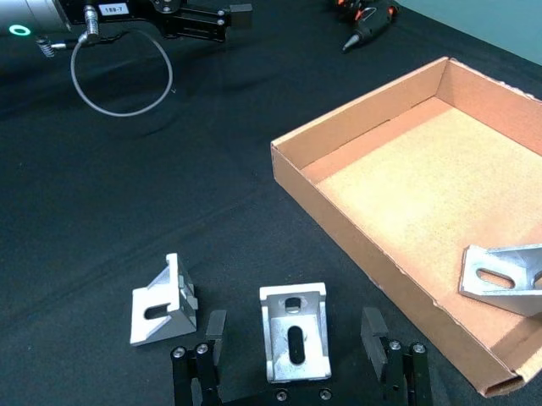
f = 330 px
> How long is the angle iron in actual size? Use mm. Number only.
54
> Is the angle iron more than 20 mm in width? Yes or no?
Yes.
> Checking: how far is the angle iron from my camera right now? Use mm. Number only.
192
